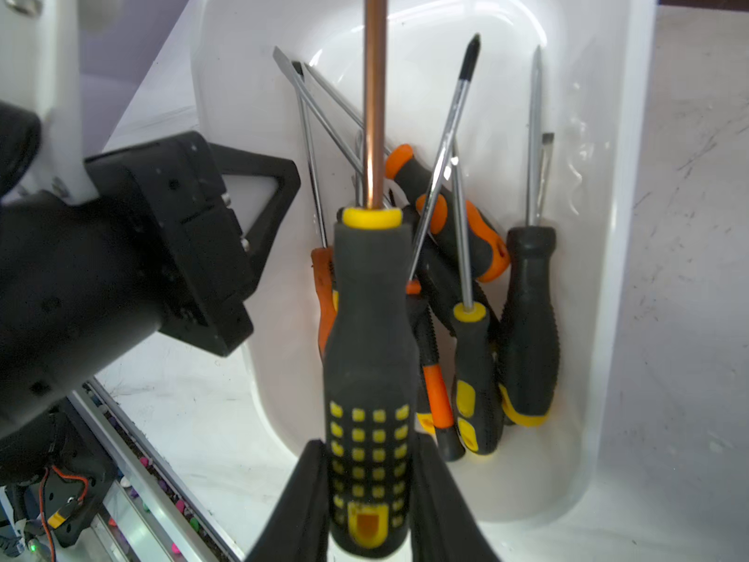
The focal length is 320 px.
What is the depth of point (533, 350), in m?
0.138
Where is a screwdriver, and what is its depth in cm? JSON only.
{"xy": [479, 422], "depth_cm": 15.3}
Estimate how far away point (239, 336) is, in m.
0.121
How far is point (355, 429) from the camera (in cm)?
7.0
